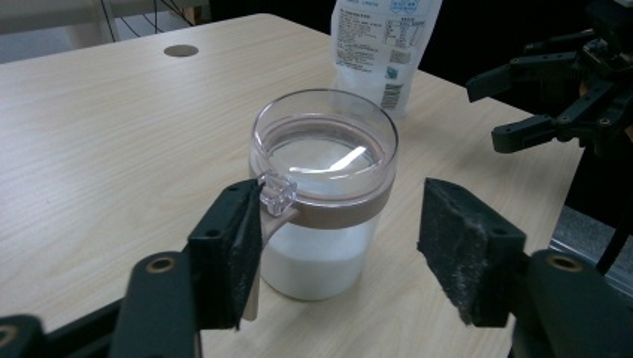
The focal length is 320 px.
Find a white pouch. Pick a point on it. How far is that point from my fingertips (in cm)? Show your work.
Where the fingertips would meet: pixel (345, 197), depth ≈ 11.2 cm
White pouch: pixel (381, 33), depth ≈ 32.4 cm
Forward = object depth − fingertip depth = 32.4 − 11.2 = 21.2 cm
Right of the fingertips ≈ 5.6 cm
Down from the fingertips ≈ -15.3 cm
Total distance = √(forward² + right² + down²) = √(21.2² + 5.6² + (-15.3)²) = 26.7 cm
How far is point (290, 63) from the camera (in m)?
0.498
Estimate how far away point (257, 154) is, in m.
0.162
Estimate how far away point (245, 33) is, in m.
0.579
